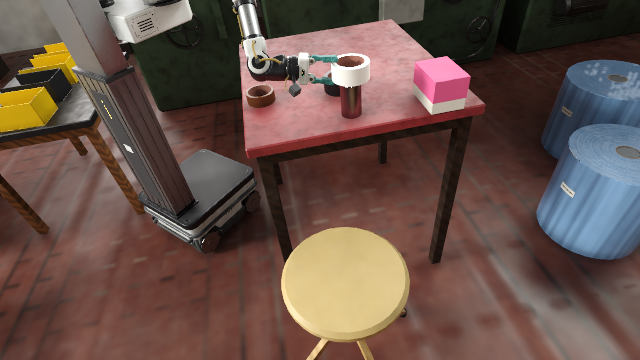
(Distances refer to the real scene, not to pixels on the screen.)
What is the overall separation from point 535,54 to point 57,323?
3.650m

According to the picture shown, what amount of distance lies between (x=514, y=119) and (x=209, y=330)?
2164 mm

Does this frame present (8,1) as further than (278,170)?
Yes

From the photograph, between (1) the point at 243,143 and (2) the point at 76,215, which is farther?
(1) the point at 243,143

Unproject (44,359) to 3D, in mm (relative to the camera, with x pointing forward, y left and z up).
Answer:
(1411, 1092, -711)

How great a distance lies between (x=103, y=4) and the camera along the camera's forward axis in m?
1.135

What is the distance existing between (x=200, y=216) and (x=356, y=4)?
1814 millimetres

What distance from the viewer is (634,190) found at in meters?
1.258

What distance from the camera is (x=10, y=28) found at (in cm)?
411.1

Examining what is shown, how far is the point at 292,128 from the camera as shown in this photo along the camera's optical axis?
1024 millimetres

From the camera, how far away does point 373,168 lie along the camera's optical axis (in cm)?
208.1

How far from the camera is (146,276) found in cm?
166.2

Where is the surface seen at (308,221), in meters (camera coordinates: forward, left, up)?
(1.822, 0.059, -0.212)

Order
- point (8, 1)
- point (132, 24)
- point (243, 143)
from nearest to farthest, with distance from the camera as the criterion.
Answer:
point (132, 24) < point (243, 143) < point (8, 1)

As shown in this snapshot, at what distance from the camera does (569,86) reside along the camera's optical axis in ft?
5.939

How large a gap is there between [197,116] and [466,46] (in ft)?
7.157

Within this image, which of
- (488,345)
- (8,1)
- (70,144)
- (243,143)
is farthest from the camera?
(8,1)

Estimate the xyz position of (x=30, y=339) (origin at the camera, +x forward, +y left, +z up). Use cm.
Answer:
(148.0, 120.4, -66.3)

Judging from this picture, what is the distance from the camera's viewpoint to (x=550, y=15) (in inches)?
109.99

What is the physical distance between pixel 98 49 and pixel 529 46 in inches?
122.62

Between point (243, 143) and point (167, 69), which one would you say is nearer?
point (243, 143)

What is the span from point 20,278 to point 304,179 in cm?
148.1

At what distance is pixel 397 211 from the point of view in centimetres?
181.6
